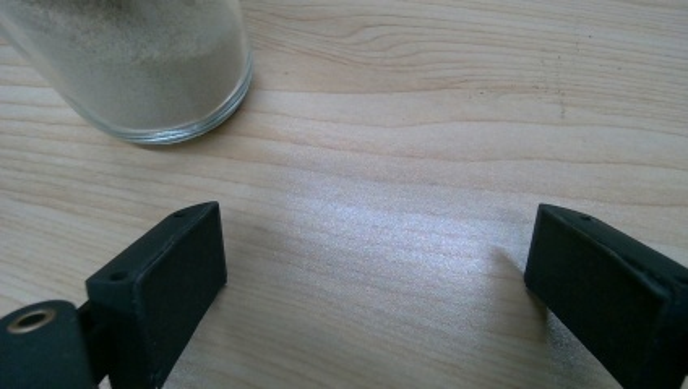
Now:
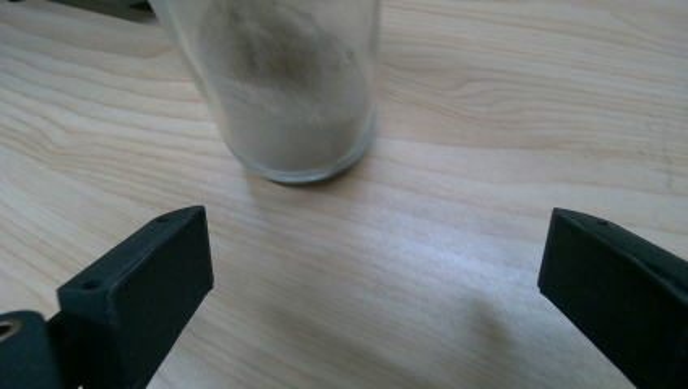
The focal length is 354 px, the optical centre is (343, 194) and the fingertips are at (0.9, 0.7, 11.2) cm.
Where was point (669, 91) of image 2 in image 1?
[561, 27]
